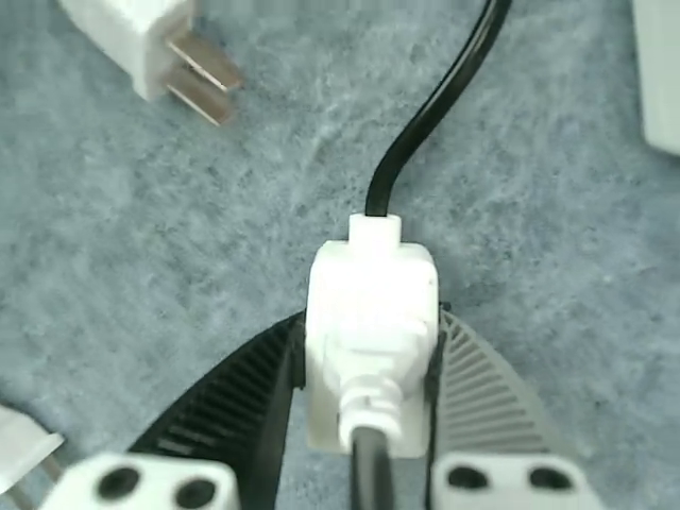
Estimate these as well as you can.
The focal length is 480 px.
(1) Switching this landscape shot to portrait by rotating it 90 degrees to the left, is the plug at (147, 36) below or above the white corded block at (374, 284)?
Solution: below
(2) Answer true or false: the plug is to the right of the white corded block at (374, 284).
Solution: false
